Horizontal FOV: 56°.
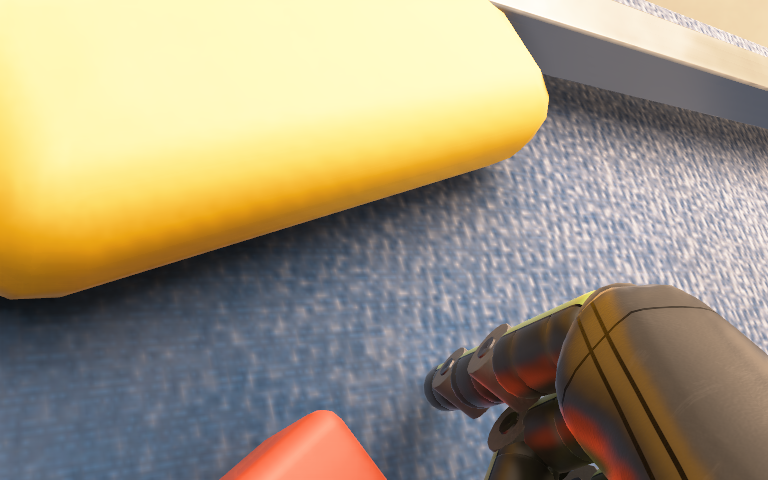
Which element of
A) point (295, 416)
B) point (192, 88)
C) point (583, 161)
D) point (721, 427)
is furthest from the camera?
point (583, 161)

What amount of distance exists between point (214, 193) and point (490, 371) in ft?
0.257

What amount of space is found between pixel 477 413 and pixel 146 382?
88mm

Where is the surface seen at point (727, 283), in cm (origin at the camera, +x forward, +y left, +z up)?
(38.6, -18.2, -2.3)

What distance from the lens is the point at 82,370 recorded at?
7.06 inches

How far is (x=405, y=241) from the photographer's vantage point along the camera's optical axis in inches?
10.40

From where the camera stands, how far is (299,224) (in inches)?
9.44

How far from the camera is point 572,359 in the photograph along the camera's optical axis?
0.416 ft

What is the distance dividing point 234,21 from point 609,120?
0.260 m

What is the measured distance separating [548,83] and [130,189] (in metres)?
0.271

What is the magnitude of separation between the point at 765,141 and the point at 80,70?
49.0 cm

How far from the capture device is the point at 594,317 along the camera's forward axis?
131 millimetres

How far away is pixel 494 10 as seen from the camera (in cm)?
27.7

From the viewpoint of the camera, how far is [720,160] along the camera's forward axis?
1.495 ft

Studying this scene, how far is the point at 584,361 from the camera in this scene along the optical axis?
12.3 centimetres

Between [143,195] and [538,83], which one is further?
[538,83]

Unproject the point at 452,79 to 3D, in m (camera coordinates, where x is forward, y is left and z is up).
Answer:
(0.239, -0.022, 0.052)

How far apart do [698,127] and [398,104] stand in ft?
1.022

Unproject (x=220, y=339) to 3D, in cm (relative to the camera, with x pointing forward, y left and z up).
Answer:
(20.4, 4.6, -2.8)

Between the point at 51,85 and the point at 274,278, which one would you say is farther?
the point at 274,278

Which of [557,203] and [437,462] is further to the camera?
[557,203]

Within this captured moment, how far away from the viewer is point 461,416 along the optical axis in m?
0.241

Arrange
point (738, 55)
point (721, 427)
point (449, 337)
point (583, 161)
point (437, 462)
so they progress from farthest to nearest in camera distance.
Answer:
1. point (738, 55)
2. point (583, 161)
3. point (449, 337)
4. point (437, 462)
5. point (721, 427)
